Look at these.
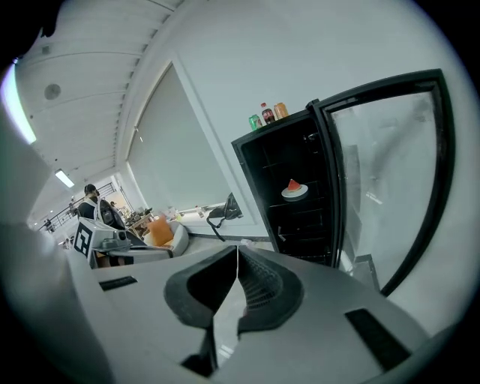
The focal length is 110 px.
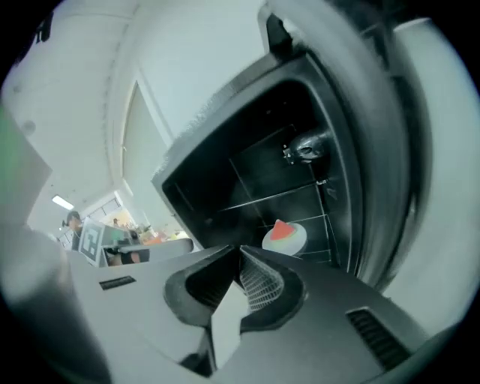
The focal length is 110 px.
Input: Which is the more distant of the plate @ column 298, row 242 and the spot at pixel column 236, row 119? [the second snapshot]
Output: plate @ column 298, row 242
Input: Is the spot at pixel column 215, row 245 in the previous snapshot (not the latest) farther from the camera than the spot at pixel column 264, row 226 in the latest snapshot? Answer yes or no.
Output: yes
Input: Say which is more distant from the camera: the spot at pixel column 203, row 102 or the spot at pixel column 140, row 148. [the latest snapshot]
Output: spot at pixel column 140, row 148
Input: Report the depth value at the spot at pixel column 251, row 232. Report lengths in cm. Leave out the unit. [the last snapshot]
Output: 46.8
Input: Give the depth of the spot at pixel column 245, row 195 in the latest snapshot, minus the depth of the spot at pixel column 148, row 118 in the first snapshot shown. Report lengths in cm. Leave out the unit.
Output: -90.9
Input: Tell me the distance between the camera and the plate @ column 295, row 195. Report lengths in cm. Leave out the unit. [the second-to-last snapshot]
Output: 60.8
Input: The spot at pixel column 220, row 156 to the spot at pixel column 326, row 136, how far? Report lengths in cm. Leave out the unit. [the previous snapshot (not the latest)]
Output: 85.5
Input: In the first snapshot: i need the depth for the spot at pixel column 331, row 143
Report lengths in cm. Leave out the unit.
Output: 29.7
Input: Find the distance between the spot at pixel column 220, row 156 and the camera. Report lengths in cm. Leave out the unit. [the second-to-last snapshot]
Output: 100.9
